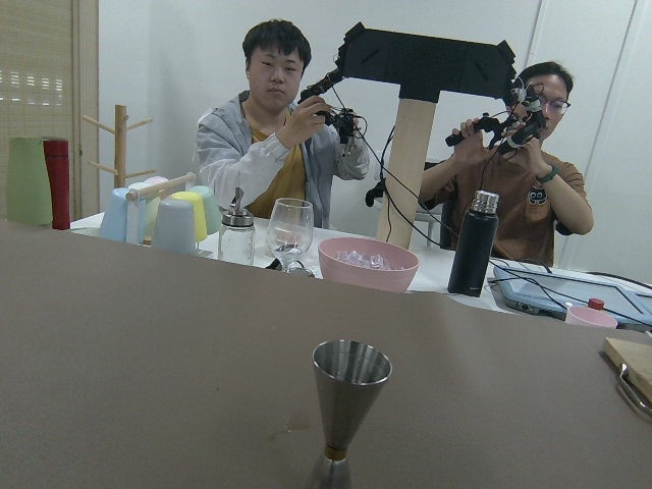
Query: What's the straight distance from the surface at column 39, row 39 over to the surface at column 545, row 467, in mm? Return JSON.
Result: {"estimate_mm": 1903}
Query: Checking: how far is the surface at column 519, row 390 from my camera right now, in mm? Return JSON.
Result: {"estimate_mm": 492}
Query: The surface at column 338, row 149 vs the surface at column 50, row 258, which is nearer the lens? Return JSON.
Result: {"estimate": "surface at column 50, row 258"}
